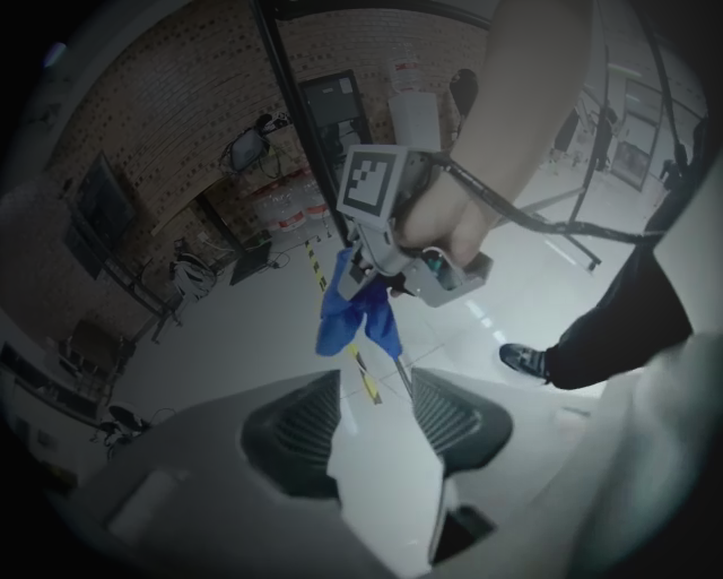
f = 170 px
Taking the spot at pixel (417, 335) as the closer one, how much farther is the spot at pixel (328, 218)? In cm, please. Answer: 53.6 cm
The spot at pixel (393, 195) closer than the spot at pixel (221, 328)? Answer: yes
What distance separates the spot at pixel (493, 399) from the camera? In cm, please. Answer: 5.8 cm
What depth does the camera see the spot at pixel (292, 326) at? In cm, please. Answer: 79.4 cm
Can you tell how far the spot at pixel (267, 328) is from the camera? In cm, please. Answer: 82.1 cm
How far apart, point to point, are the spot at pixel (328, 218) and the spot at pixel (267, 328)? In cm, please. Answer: 83.3 cm
